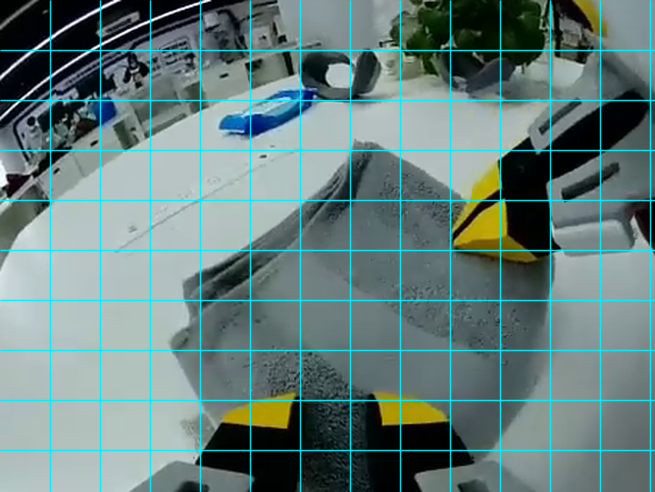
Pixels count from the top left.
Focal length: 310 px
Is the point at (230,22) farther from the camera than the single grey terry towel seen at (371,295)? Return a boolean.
True

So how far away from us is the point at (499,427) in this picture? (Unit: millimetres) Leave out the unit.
112

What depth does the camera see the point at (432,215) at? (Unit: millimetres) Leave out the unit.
180

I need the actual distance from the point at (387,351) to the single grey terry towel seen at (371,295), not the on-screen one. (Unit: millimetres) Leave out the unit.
33

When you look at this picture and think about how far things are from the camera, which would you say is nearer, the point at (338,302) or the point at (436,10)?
point at (338,302)

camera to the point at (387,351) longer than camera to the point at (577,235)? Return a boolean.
True

